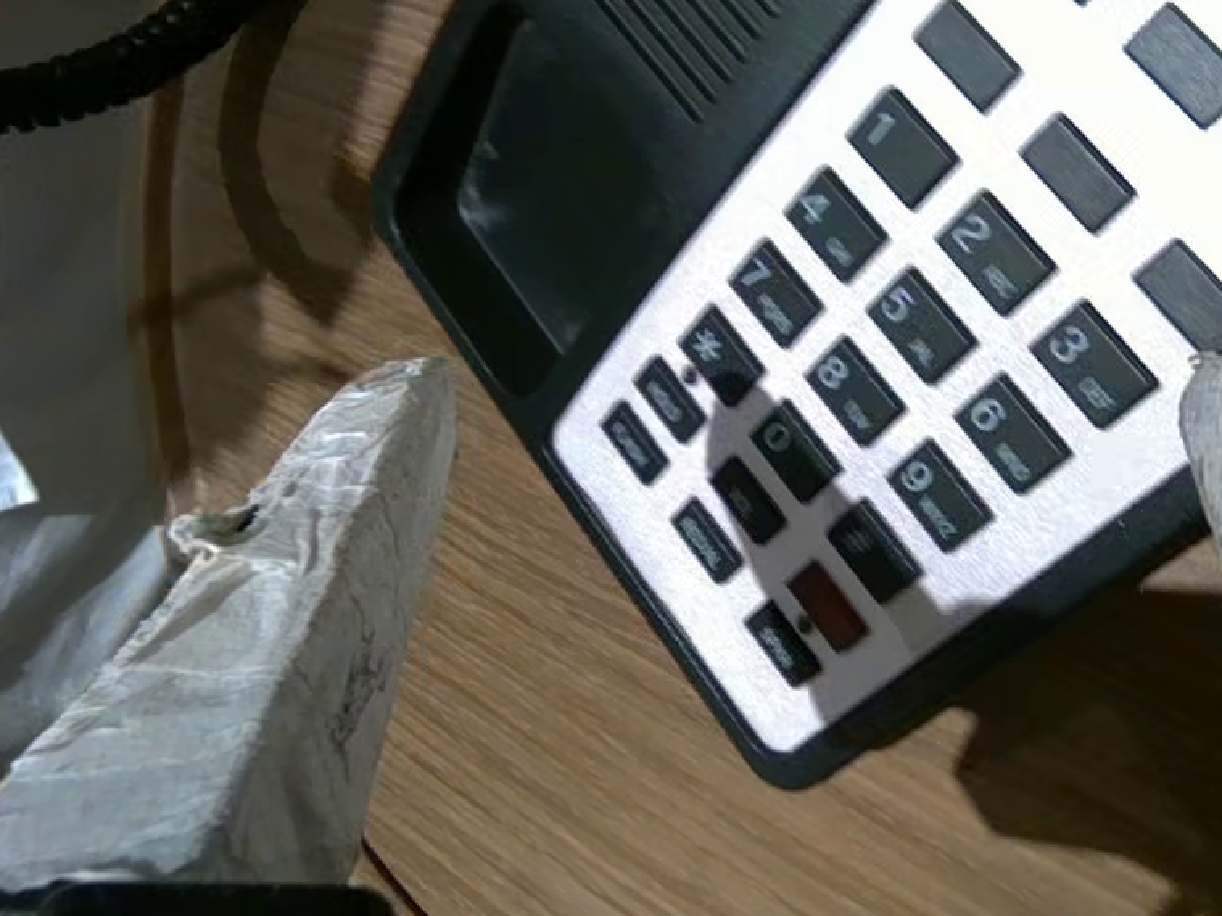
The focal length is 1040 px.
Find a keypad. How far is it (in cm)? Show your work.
Pixel: (913, 316)
Edges: (889, 287), (952, 365)
Span in pixels = √((952 - 889)² + (365 - 287)²) = 100 px
Physical span ≈ 1.4 cm
Distance from the camera = focal length × physical span / span in pixels = 1040 × 1.4 / 100 = 14.6 cm
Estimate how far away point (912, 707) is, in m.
0.163
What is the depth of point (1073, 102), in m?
0.126
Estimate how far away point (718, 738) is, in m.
0.230
